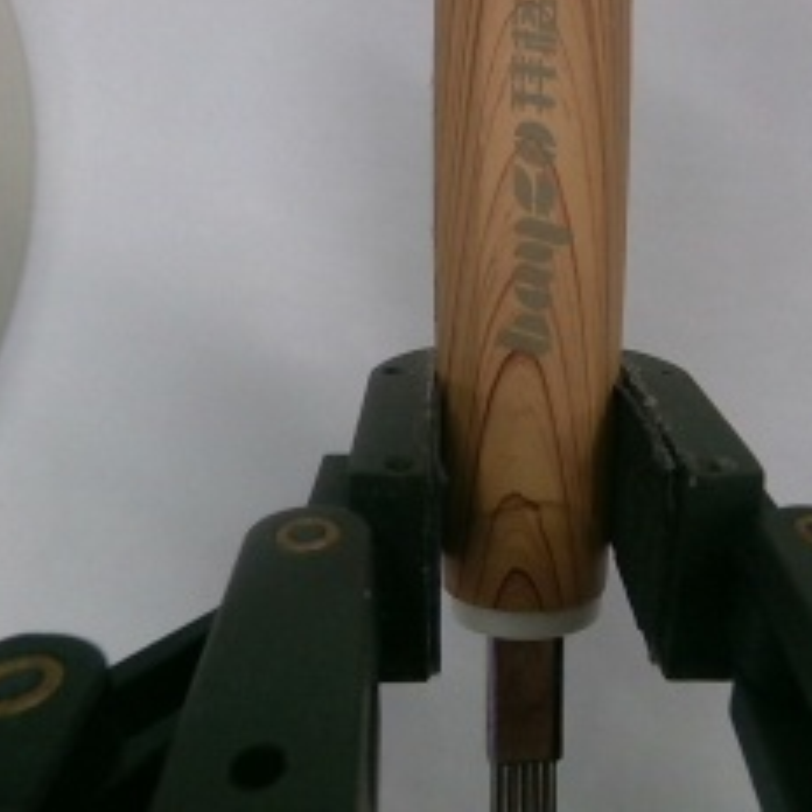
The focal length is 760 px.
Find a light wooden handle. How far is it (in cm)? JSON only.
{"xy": [533, 26], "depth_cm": 8.3}
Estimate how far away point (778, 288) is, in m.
0.143
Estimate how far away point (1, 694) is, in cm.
5.5
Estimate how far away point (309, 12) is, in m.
0.150
